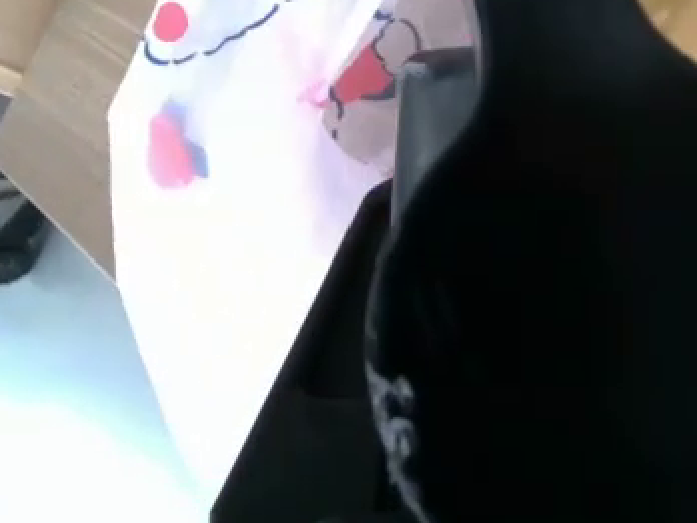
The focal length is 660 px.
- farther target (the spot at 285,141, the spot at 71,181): spot at 71,181
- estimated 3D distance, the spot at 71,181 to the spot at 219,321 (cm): 26
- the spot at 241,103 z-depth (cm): 21
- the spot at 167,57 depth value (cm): 20
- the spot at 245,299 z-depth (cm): 22
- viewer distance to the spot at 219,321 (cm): 21
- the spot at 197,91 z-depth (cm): 20
